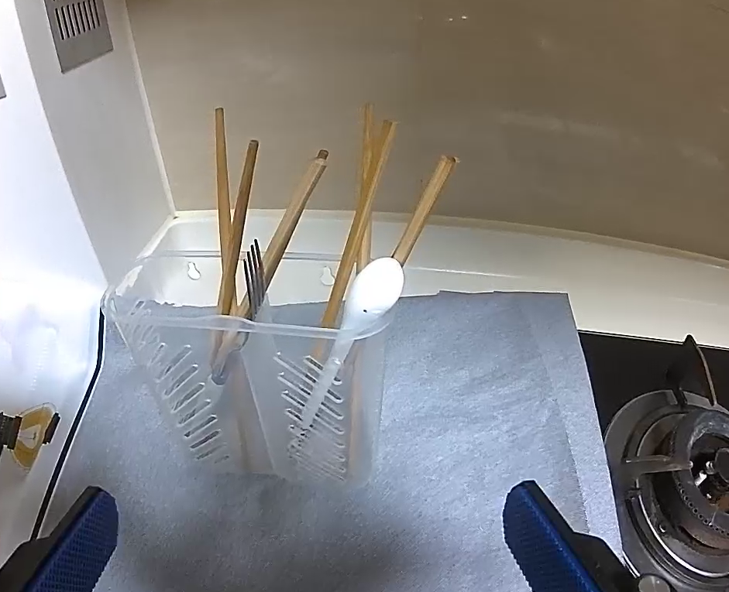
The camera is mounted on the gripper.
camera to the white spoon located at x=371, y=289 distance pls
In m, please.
Around 0.208 m

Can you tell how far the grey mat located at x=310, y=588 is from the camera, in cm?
Around 24.8 cm

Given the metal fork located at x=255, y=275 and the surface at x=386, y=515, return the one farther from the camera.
The surface at x=386, y=515

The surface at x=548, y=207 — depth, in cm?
Around 45.0 cm

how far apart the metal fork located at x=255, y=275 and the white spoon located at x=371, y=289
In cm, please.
Around 6.1 cm

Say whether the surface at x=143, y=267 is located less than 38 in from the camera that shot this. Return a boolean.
True

